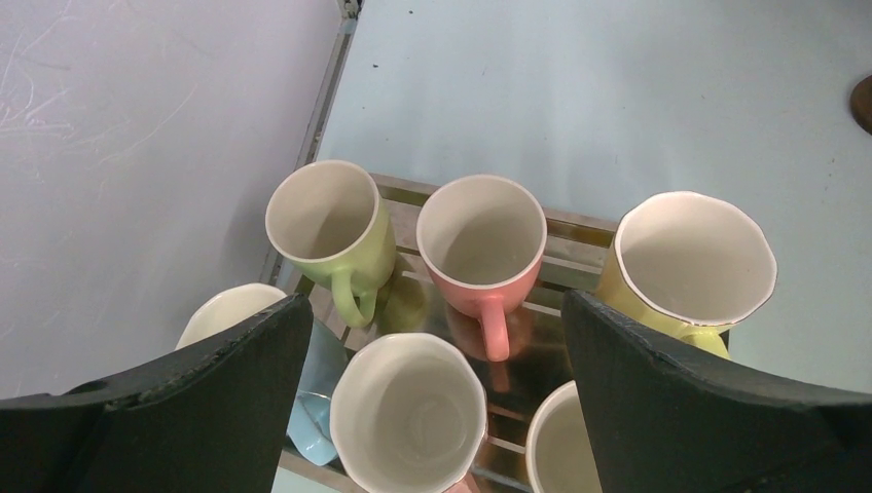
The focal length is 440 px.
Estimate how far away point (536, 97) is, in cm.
45.2
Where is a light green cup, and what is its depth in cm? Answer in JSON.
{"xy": [328, 218], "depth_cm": 36.2}
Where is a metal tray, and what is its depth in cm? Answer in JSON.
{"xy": [518, 380], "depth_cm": 33.4}
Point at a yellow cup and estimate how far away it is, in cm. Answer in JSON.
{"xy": [691, 267], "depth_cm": 29.1}
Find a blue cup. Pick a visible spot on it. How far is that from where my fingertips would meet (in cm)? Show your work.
Where the fingertips would meet: at (434, 303), depth ≈ 14.9 cm
Blue cup: at (325, 364), depth ≈ 27.2 cm
Ahead = object depth - fingertip depth = 27.2 - 14.9 = 12.3 cm
Right of the fingertips ≈ -6.8 cm
Down from the fingertips ≈ 5.3 cm
Straight-line distance = √(ahead² + right² + down²) = √(12.3² + (-6.8)² + 5.3²) = 15.0 cm
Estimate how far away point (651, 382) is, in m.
0.09
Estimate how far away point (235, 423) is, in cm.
9.5
